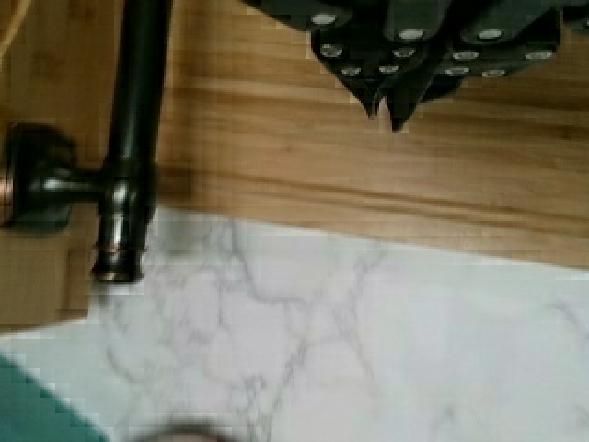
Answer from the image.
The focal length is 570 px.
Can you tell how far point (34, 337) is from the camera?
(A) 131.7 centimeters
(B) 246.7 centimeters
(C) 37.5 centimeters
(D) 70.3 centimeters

C

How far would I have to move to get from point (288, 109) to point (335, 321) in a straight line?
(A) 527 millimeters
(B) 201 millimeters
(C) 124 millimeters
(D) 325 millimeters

C

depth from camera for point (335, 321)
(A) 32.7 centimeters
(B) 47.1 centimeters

A

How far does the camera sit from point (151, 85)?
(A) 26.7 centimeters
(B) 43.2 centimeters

A

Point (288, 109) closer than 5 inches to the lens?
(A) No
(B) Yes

A

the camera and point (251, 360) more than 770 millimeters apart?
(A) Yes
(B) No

B

